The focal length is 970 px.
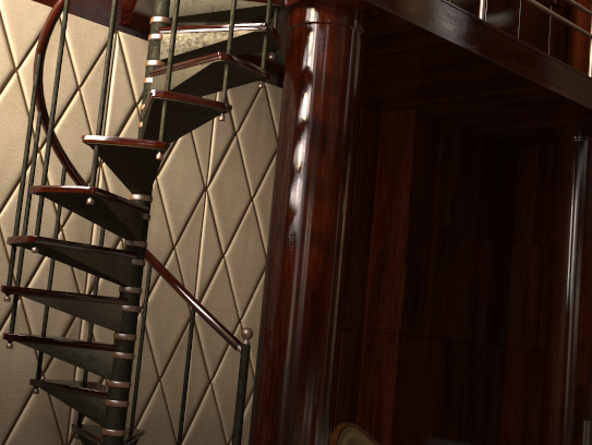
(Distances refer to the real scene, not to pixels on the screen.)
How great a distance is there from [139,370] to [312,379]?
729mm

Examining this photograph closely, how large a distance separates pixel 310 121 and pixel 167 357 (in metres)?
1.31

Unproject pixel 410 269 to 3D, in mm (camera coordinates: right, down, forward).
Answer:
(605, 250, 5193)

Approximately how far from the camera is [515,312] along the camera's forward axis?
5873 millimetres

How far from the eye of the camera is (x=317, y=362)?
142 inches

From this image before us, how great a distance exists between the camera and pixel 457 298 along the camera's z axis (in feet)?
18.1

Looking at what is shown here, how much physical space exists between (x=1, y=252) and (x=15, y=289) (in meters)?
0.45

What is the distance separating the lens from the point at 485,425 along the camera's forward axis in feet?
18.7

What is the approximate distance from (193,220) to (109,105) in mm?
682

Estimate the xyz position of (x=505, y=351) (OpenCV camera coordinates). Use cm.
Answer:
(124, 77, 588)

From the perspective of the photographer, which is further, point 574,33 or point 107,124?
point 574,33

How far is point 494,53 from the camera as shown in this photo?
4.33 metres

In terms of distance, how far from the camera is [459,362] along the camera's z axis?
18.1ft

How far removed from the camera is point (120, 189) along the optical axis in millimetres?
4101

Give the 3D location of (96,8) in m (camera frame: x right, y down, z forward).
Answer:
(-0.87, -0.93, 4.13)

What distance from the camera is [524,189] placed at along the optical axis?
5951 millimetres

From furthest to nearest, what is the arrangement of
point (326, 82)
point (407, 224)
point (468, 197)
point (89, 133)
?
point (468, 197) > point (407, 224) > point (89, 133) > point (326, 82)

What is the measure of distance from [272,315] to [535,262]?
104 inches

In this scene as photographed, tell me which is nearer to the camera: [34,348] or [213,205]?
[34,348]

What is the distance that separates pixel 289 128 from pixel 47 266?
1.12m

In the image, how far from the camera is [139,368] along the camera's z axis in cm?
385

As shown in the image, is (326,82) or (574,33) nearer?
(326,82)

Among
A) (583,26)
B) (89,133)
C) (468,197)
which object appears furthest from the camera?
(583,26)
